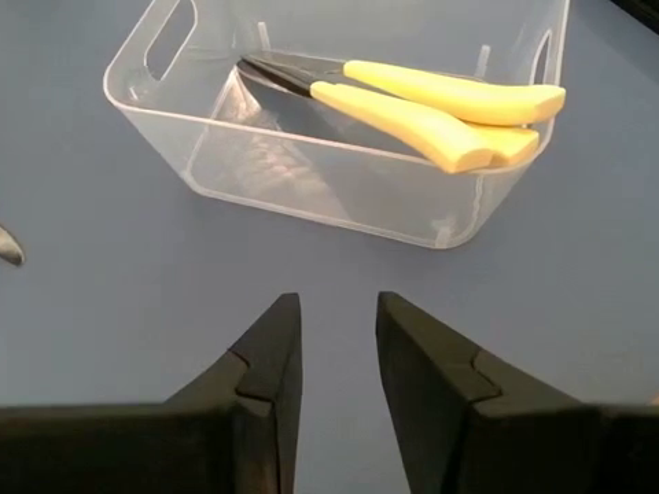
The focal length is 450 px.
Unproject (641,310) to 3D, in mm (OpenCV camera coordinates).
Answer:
(144, 29, 218)

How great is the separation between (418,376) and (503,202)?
0.635 ft

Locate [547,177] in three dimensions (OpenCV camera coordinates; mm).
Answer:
(118, -38, 253)

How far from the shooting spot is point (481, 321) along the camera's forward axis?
0.221 metres

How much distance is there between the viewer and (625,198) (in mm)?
244

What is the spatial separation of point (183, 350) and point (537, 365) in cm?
17.0

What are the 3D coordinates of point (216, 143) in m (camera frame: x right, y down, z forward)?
(-0.053, -0.048, 0.203)

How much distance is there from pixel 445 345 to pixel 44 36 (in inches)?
16.56

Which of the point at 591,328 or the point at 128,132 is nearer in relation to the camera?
the point at 591,328

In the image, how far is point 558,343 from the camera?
0.703ft

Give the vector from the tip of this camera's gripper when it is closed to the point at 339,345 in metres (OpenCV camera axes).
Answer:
(0.004, 0.030, 0.111)

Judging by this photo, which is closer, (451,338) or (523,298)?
(451,338)

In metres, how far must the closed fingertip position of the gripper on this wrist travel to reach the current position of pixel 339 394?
0.113

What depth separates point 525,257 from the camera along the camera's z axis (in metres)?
0.234

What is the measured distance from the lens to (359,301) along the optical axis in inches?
9.06

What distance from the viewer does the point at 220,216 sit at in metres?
0.259

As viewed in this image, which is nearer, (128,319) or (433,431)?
(433,431)

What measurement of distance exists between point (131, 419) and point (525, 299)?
219 millimetres

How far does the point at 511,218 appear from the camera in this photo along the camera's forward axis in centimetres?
24.4

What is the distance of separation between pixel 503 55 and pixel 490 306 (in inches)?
5.66

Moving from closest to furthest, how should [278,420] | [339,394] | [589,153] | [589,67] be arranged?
[278,420] → [339,394] → [589,153] → [589,67]

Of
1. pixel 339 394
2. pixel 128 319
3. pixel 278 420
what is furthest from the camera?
pixel 128 319

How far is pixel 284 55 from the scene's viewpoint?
11.94 inches

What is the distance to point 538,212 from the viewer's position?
0.801ft

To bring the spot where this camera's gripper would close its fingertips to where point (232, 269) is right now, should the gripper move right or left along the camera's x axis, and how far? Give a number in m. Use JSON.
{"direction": "left", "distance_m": 0.055}

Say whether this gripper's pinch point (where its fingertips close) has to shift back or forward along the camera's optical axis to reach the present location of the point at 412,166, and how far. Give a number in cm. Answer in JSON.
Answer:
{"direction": "forward", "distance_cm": 6.7}

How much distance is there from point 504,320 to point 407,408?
153mm
